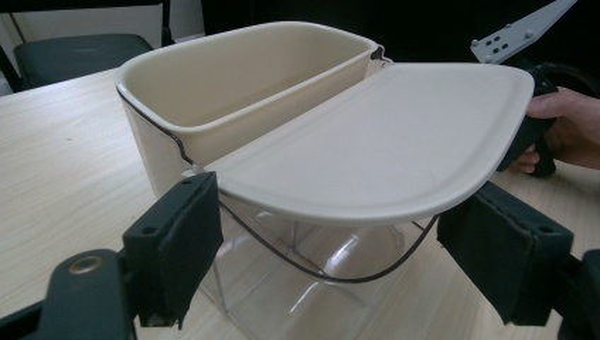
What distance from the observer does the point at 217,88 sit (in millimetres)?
197

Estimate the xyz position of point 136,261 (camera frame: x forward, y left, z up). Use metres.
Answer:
(0.064, 0.034, -0.019)

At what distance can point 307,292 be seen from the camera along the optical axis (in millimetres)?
214

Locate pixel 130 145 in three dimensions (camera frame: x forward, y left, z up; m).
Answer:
(0.315, 0.174, 0.026)

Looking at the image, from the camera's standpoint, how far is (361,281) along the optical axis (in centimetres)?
21.9

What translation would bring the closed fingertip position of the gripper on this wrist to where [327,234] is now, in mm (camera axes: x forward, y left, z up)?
(140, -13, -45)

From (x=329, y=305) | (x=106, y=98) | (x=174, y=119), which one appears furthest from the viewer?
(x=106, y=98)

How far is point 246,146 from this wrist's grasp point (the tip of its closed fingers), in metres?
0.039

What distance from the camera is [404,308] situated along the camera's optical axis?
0.212 metres

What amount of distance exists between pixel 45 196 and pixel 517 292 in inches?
12.63

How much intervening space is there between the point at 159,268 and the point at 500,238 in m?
0.078

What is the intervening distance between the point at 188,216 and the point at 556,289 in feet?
0.276

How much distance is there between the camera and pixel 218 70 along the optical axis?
194 millimetres

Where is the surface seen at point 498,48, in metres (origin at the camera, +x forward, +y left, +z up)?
(0.268, -0.175, 0.107)

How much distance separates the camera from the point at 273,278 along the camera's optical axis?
219 mm

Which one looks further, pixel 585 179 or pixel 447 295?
pixel 585 179

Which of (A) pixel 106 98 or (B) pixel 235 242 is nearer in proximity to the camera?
(B) pixel 235 242

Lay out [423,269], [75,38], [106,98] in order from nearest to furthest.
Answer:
[423,269] < [106,98] < [75,38]

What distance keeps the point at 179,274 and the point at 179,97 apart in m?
0.132

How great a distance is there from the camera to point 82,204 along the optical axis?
252 mm

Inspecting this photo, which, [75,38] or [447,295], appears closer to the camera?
[447,295]

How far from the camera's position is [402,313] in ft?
0.686

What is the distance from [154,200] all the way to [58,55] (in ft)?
3.391

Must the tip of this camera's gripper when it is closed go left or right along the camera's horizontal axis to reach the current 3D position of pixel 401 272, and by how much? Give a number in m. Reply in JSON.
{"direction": "right", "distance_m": 0.067}

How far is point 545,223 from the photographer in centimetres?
6.7

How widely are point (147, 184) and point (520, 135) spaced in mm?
339

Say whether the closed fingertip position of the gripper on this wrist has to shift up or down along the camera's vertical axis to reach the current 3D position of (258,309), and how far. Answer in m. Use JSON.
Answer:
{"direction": "down", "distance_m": 0.084}
